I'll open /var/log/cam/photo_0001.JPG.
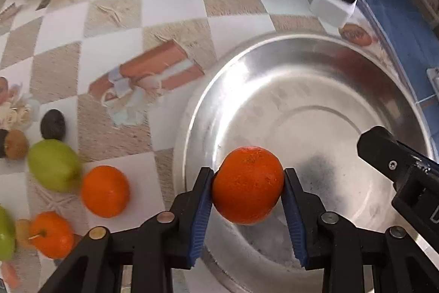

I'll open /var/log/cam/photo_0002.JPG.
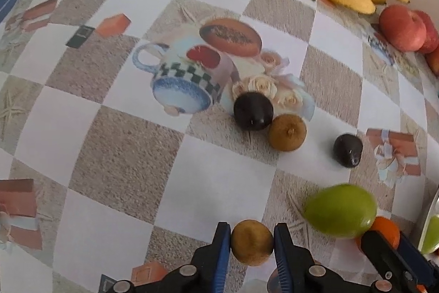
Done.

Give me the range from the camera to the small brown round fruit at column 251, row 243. 4.4 inches
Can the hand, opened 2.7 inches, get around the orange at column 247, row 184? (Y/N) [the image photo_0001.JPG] Y
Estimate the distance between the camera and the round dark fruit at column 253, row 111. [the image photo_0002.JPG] 5.3 inches
